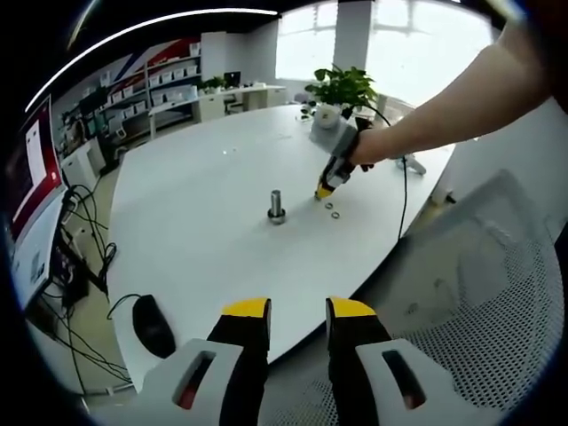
* **spatial distance the surface at [167, 127] to the surface at [396, 190]:** 512.8 centimeters.
* **farther from viewpoint the surface at [167, 127] vs the surface at [313, 185]:** The surface at [167, 127].
* **viewer distance to the surface at [213, 265]:** 29.7 centimeters.
* **measured depth of the surface at [184, 161]:** 57.3 centimeters.
* **measured depth of the surface at [297, 85]:** 327.3 centimeters.
* **nearer of the surface at [294, 146] and the surface at [396, 190]:** The surface at [396, 190].
